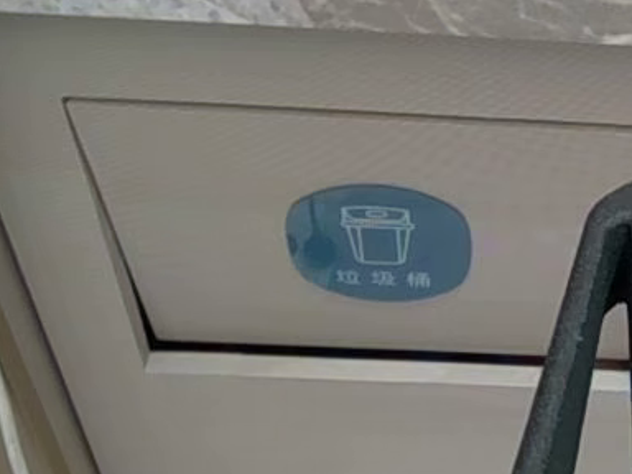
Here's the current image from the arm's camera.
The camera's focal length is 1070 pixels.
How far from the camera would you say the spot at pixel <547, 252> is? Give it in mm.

approx. 590 millimeters

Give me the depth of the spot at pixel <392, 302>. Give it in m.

approx. 0.647 meters

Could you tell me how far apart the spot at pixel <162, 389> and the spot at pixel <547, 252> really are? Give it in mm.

approx. 271 millimeters

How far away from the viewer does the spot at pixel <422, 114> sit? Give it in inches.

approx. 20.4 inches

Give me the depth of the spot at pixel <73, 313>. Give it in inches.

approx. 26.4 inches

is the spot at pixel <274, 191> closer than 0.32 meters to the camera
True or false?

false

